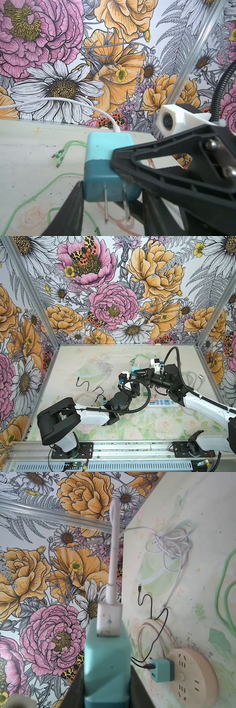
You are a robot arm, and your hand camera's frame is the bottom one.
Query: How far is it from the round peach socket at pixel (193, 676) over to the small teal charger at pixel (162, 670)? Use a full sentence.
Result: A straight line from the round peach socket at pixel (193, 676) to the small teal charger at pixel (162, 670) would be 2 inches long.
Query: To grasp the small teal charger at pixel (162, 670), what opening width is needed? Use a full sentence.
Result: The width across the small teal charger at pixel (162, 670) works out to 2 inches.
